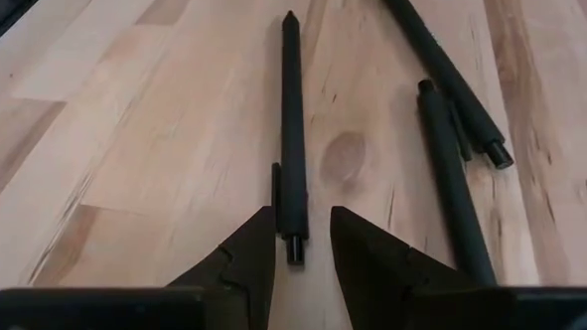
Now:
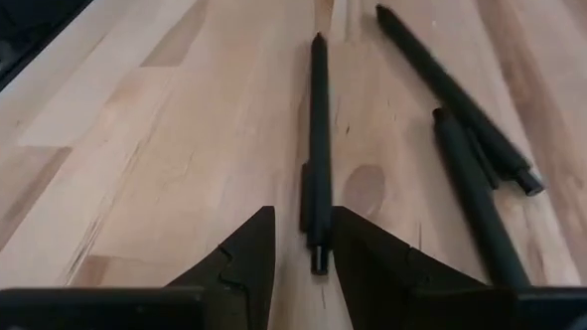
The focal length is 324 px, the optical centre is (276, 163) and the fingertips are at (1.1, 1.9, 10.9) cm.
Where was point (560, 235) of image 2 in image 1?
[522, 206]
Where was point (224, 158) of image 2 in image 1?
[212, 119]
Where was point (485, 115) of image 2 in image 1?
[468, 90]
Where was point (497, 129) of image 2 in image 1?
[478, 104]
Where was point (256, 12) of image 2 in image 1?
out of view
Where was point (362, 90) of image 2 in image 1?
[352, 58]
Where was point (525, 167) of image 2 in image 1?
[500, 140]
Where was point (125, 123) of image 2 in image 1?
[118, 81]
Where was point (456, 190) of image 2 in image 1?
[431, 160]
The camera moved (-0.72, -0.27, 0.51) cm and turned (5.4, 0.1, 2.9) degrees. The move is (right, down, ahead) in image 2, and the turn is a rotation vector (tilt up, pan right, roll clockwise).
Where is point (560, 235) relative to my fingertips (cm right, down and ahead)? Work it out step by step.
In image 1: (522, 206)
Lens distortion: small
Corrected for the turn = (522, 206) rotated by (-5.4, -0.1, -2.9) degrees = (528, 225)
Disparity in x = 528 - 560 = -32 px
Pixels from centre = 528 - 276 = 252 px
Depth = (focal length * move right - pixels from centre * move ahead) / disparity = (324 * (-0.72) - 252 * 0.51) / (-32) = (-233.28 - 128.52) / (-32) = -361.8 / (-32) = 11.3 cm
Right of the camera: about 10.1 cm
Down from the camera: about 2.5 cm
Offset = (right, down, depth) - fingertips = (10.1, 2.5, 11.3) - (1.1, 1.9, 10.9) = (9.0, 0.6, 0.4) cm
Between the fingers? no
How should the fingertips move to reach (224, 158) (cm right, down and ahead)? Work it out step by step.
In image 1: (212, 119)
Lens distortion: small, but the shift is too small to rely on once the turn is undone
Estimated depth: about 15.3 cm
Right of the camera = (x - centre x) * depth / focal length = (224 - 276) * 15.3 / 324 = -2.5 cm
Down from the camera = (y - centre y) * depth / focal length = (158 - 163) * 15.3 / 324 = -0.2 cm
Offset = (right, down, depth) - fingertips = (-2.5, -0.2, 15.3) - (1.1, 1.9, 10.9) = (-3.6, -2.1, 4.4) cm
Between the fingers? no
